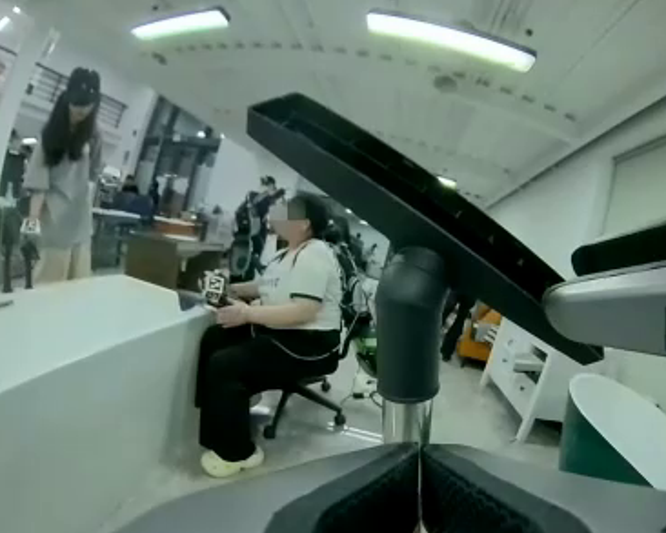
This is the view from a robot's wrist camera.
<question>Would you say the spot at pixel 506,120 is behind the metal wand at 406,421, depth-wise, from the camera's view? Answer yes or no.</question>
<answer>Yes.</answer>
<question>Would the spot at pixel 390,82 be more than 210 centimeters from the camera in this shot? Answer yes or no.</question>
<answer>Yes.</answer>
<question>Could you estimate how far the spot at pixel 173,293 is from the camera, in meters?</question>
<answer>1.436 meters.</answer>
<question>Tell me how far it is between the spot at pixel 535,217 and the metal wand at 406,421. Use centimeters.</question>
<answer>That's roughly 394.6 centimeters.</answer>
